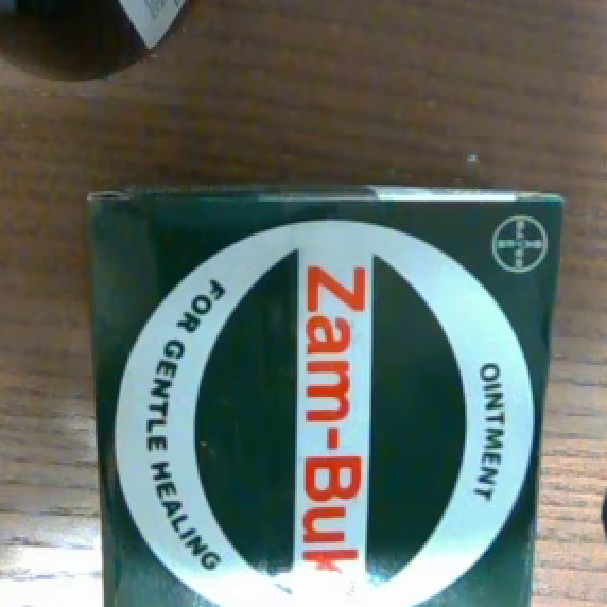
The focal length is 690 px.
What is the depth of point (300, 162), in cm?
11.2
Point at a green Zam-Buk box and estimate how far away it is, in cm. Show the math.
Location: (323, 319)
Edges: (98, 407), (542, 407)
Apparent span = 542 - 98 = 444 px
Actual span ~ 5.8 cm
Distance = focal length * actual span / apparent span = 690 * 5.8 / 444 = 9.0 cm
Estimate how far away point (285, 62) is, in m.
0.110
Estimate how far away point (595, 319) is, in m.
0.118
